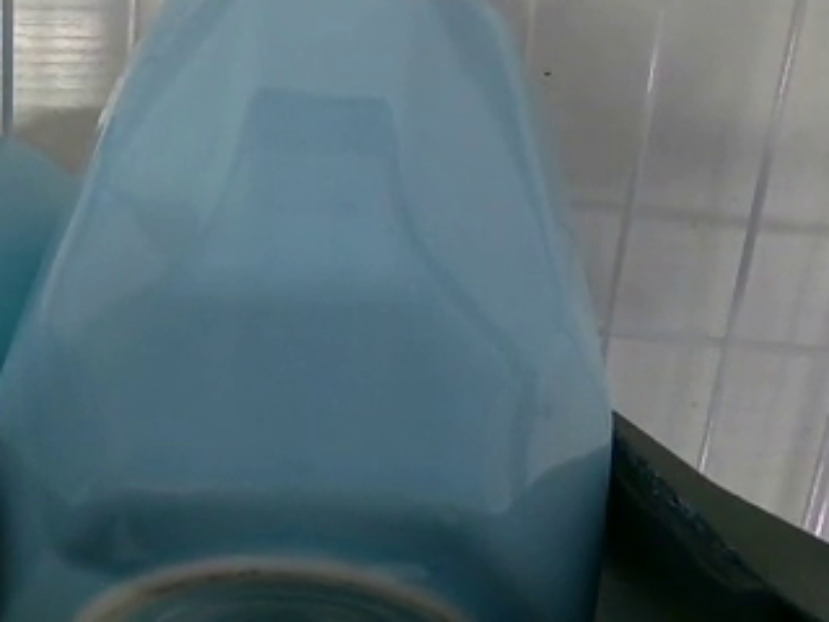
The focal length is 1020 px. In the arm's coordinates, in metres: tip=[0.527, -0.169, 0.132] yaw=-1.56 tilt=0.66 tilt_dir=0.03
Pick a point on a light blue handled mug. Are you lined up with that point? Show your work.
Light blue handled mug: pixel (301, 413)
Where the gripper would land, going straight down: (313, 422)
Offset right in the image ~ 0.001 m
Offset up in the image ~ 0.016 m
Image right, in the arm's axes = (cos(yaw), sin(yaw)) = (cos(-1.56), sin(-1.56)) = (0.011, -1.000)
Image up, in the arm's axes = (-sin(yaw), cos(yaw)) = (1.000, 0.011)
Move = offset right * image right + offset up * image up = 0.001 * (0.011, -1.000) + 0.016 * (1.000, 0.011) = (0.016, -0.001) m
New position = tip + move = (0.527, -0.169) + (0.016, -0.001) = (0.543, -0.170) m
Length of the move = sqrt(0.016**2 + (-0.001)**2) = 0.016 m
Lined up (within 0.02 m)? 0.016 < 0.02, so yes
